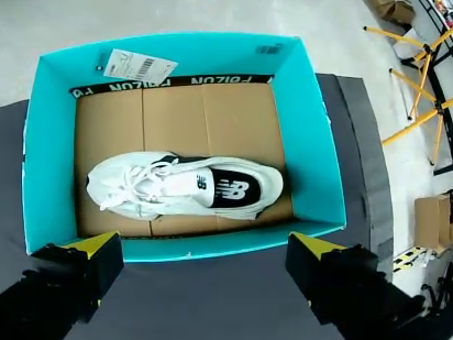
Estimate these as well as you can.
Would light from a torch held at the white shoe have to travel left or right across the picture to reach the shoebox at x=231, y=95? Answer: Right.
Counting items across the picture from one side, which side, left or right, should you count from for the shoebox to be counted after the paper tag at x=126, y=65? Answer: Left.
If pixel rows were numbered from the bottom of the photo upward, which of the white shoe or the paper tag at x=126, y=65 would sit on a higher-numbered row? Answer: The paper tag.
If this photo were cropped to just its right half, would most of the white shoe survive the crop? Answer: No.
